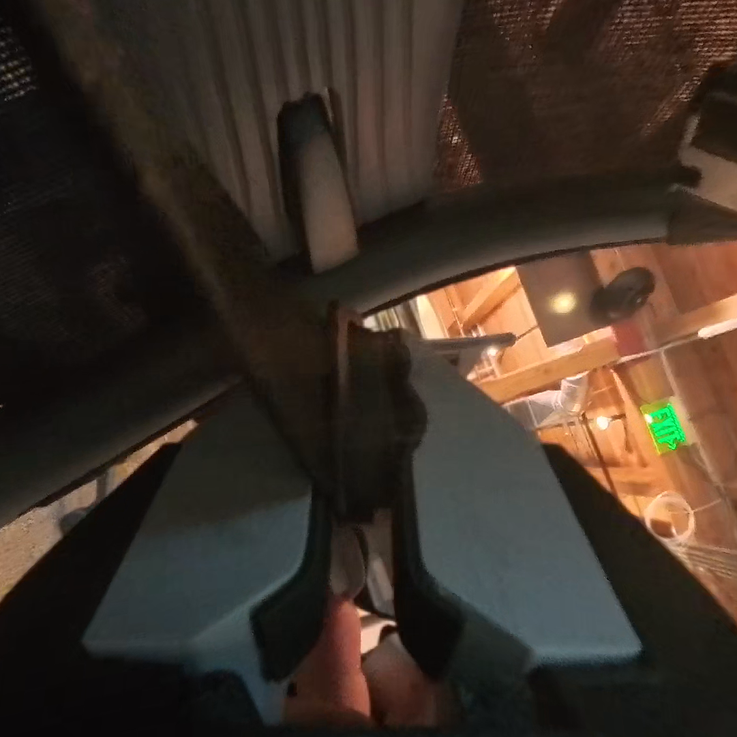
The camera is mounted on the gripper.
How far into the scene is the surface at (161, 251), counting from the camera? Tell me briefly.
The surface at (161, 251) is at a depth of 15.3 cm.
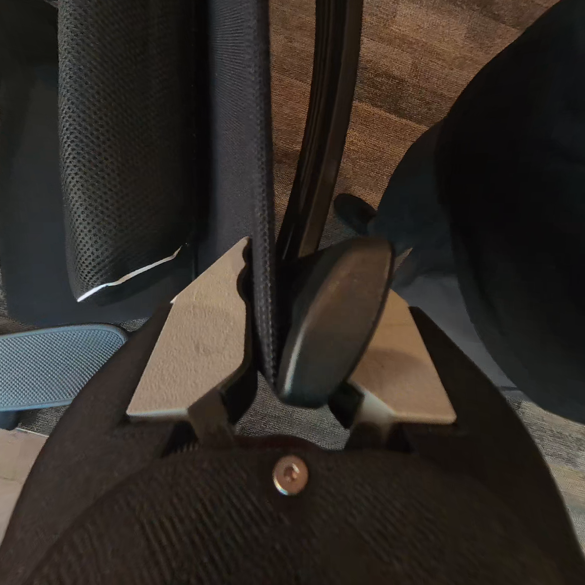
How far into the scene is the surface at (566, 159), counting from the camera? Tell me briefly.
The surface at (566, 159) is at a depth of 19.0 cm.
